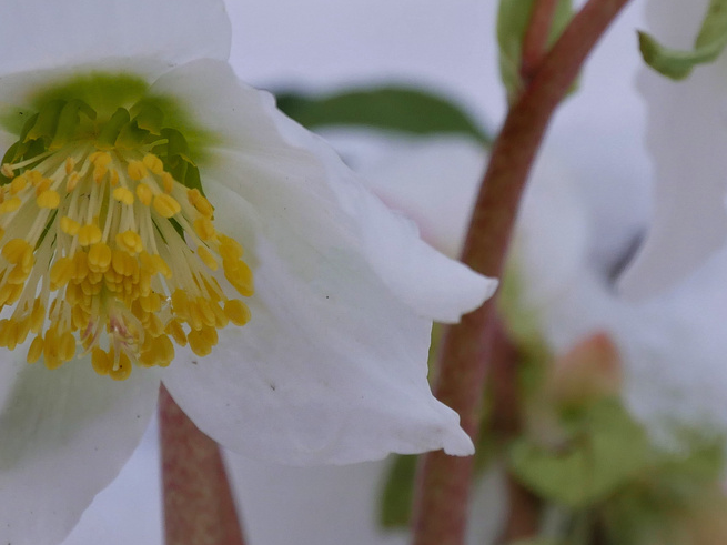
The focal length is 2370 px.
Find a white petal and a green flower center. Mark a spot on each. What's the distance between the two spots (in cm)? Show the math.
White petal: at (313, 295), depth: about 19.0 cm
Green flower center: at (101, 235), depth: about 19.1 cm
Difference across the image: about 1.8 cm
Depth difference = 19.1 - 19.0 = 0.1 cm
Total distance = sqrt(difference across the image^2 + depth difference^2) = sqrt(1.8^2 + 0.1^2) = 1.8 cm
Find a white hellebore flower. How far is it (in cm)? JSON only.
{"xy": [60, 235], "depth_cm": 19.6}
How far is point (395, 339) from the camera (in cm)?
18.5
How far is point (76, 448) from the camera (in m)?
0.193
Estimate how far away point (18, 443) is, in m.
0.192
